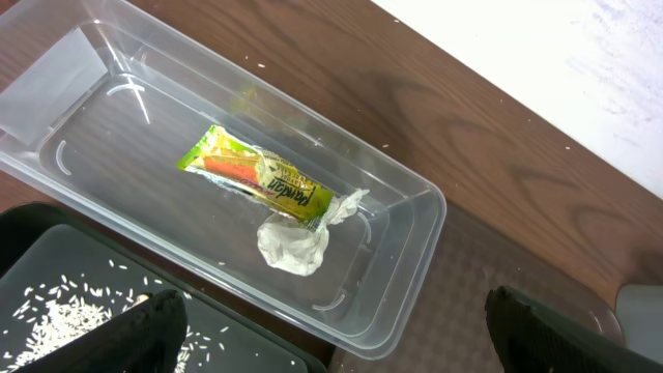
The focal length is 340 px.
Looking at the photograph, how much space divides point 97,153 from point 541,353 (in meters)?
0.342

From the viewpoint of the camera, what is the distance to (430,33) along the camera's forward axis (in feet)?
1.414

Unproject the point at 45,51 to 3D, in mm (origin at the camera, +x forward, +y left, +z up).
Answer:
(237, 206, 97)

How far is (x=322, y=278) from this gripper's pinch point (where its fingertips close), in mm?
224

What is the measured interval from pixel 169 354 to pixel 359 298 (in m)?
0.234

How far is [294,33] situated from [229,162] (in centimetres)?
18.4

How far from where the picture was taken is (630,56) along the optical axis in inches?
13.58

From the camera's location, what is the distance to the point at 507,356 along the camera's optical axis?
80 millimetres

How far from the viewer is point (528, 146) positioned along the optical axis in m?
0.433

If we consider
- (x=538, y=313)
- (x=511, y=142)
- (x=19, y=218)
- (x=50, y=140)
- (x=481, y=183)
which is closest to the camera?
(x=538, y=313)

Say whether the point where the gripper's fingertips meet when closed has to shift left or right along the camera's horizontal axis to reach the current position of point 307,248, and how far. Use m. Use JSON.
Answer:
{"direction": "left", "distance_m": 0.022}

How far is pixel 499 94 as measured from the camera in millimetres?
446

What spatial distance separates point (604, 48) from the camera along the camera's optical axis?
34.9 cm

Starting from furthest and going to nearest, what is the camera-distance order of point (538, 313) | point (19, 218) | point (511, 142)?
point (511, 142), point (19, 218), point (538, 313)

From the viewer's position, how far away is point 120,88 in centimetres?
31.1

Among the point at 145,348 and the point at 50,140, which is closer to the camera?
the point at 145,348

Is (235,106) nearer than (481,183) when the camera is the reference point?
Yes

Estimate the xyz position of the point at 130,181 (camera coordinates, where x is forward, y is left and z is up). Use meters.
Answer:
(0.294, 0.179, 0.005)

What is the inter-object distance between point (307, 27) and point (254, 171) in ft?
0.664

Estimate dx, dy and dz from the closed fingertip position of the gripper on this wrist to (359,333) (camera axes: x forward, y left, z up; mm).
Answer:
(147, -20, -72)

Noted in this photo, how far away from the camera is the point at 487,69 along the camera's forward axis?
1.429 ft

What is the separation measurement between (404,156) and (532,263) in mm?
193

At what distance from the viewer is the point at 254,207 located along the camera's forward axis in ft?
1.030

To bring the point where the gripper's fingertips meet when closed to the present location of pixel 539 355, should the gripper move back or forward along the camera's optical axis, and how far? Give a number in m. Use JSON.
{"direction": "back", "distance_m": 0.028}

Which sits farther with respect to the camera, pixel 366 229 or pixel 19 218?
pixel 366 229

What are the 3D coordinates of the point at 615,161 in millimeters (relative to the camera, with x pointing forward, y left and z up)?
(459, -389, 36)

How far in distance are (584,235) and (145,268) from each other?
1.611 ft
